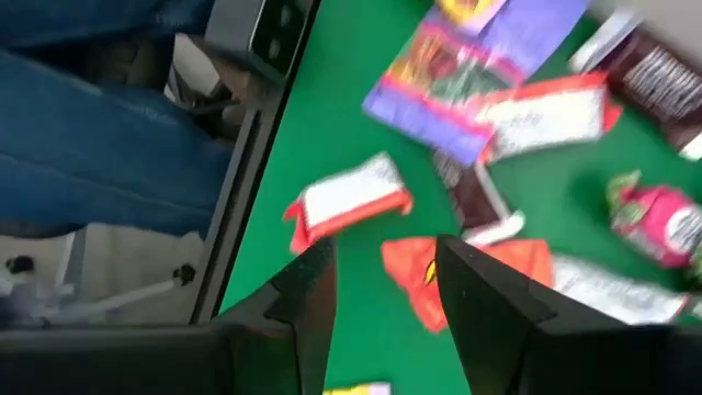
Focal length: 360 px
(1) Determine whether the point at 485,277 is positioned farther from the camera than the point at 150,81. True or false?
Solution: False
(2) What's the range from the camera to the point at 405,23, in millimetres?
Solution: Around 204 mm
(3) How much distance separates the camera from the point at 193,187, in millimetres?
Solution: Around 461 mm
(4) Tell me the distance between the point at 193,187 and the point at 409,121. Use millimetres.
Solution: Around 357 mm
